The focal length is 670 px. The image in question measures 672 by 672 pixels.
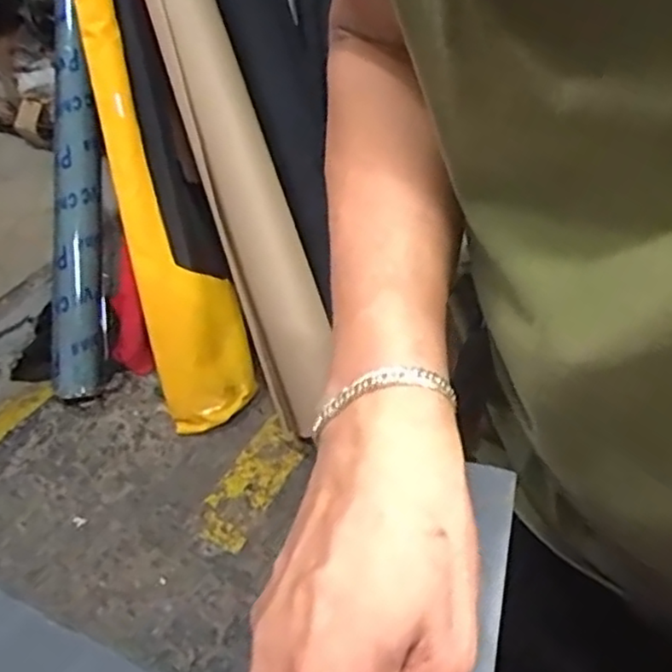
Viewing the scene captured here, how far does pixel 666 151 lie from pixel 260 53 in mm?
1510

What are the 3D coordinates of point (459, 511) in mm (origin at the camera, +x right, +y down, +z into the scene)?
(44, 60, 244)

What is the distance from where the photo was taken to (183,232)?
5.393ft

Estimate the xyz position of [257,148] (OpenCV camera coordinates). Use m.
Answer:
(-0.186, -0.451, 1.569)

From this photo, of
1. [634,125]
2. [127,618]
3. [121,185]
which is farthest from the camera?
[121,185]

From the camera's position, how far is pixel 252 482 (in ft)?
4.994

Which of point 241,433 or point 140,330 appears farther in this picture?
point 140,330

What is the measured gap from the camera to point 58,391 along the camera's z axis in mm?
1740

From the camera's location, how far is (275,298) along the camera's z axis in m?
1.613

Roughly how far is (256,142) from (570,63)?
1441mm

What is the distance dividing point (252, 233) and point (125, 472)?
2.013ft

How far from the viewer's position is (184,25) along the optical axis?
143.8 centimetres

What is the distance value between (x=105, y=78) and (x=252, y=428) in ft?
2.863

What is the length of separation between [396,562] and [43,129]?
251.1cm

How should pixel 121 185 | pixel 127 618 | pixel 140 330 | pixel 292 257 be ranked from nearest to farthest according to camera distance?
pixel 127 618 → pixel 121 185 → pixel 292 257 → pixel 140 330

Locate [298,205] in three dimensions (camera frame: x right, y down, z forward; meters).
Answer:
(-0.087, -0.315, 1.580)

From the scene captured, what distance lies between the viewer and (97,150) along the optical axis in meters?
1.726

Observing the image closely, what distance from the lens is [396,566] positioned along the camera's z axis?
0.229 m

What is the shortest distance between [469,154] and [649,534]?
17.2 cm

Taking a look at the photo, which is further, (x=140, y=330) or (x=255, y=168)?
(x=140, y=330)

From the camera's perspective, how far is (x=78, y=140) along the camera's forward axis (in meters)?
1.693

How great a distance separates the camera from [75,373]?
1.741 meters
